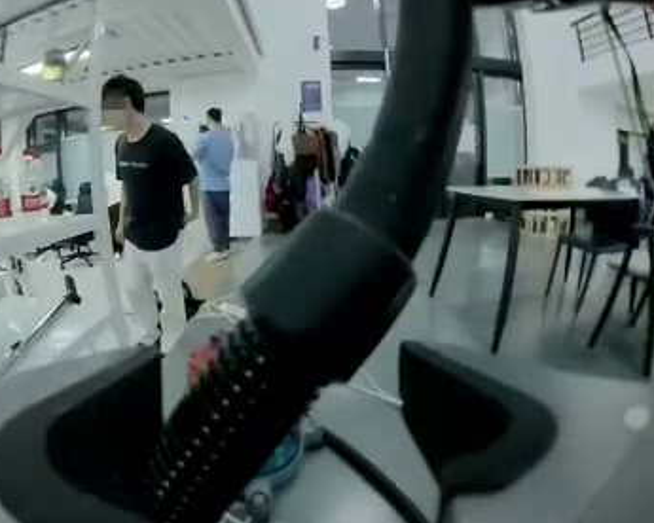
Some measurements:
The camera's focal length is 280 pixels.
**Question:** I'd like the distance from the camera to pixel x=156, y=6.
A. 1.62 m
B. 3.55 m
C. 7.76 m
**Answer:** A

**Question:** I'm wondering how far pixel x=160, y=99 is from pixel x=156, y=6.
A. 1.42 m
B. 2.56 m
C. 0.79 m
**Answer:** B

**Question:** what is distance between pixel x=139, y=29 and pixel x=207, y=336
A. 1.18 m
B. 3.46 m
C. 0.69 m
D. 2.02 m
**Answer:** B

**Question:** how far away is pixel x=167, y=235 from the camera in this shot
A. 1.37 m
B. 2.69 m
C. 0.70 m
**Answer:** A

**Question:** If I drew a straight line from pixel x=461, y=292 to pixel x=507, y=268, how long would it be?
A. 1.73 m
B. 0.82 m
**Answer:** B

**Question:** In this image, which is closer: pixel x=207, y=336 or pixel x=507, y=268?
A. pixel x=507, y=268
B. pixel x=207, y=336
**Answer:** A

